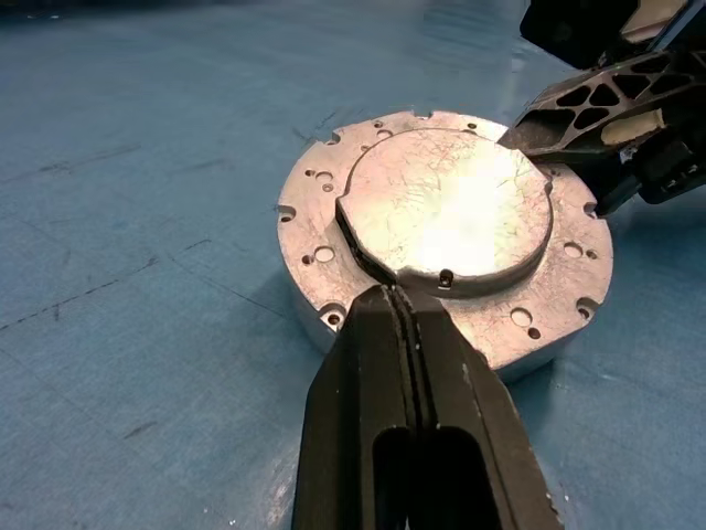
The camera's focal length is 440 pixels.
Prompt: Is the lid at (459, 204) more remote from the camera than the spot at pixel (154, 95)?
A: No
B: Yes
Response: A: No

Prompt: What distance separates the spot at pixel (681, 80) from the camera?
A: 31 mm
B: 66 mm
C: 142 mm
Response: C: 142 mm

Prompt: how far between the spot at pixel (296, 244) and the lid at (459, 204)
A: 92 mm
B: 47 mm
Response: B: 47 mm

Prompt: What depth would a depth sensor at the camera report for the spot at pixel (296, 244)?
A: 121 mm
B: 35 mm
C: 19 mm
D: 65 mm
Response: A: 121 mm

